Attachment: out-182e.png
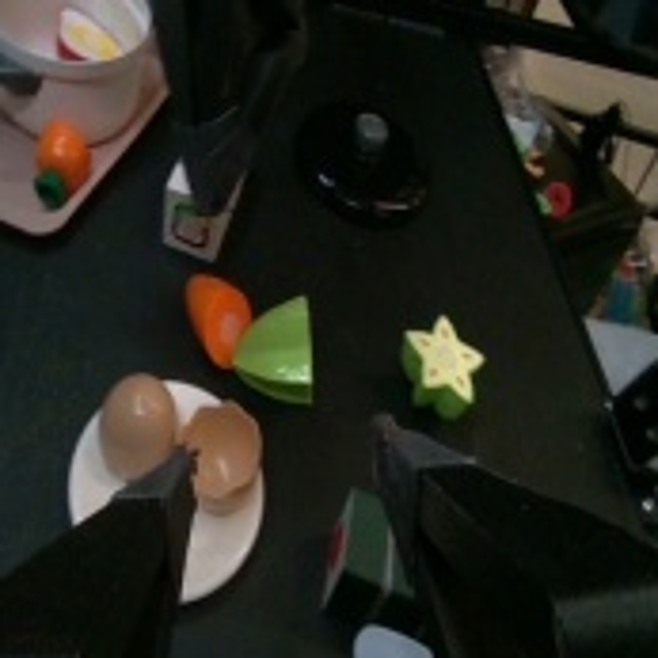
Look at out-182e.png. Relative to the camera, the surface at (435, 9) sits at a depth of 61.9 cm.
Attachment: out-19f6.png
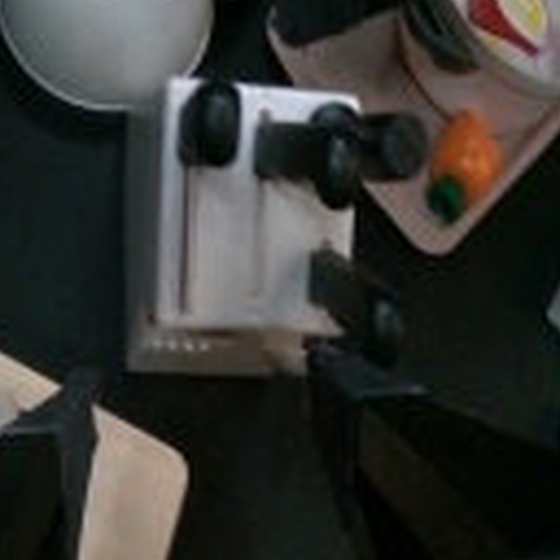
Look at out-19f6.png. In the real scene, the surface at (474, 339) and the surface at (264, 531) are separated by 13.8 cm, point to point.
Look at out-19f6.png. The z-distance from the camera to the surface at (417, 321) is 36.5 cm.
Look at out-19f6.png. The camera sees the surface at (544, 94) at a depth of 37.2 cm.
